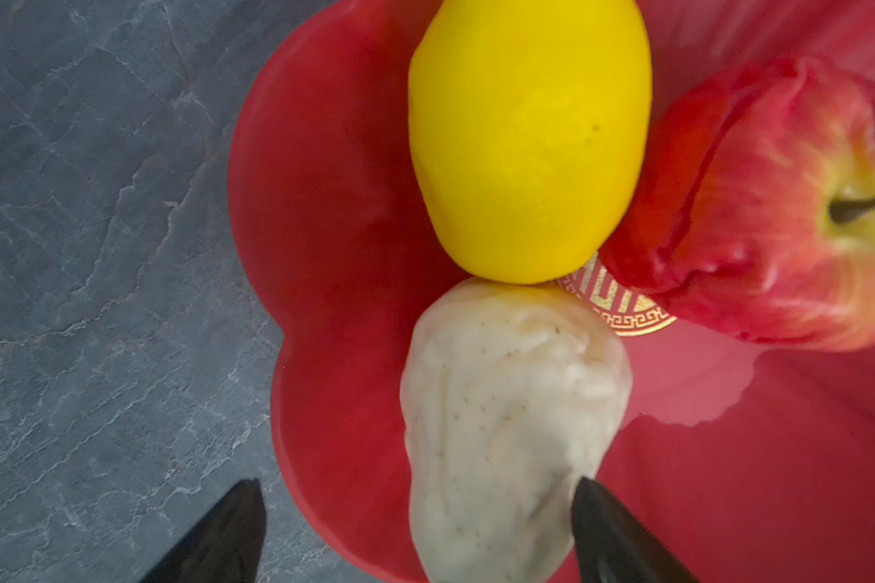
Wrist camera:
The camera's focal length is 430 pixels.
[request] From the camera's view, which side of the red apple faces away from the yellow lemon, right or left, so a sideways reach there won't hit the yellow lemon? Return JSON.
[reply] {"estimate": "right"}
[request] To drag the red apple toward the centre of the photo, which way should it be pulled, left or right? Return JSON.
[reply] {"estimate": "left"}
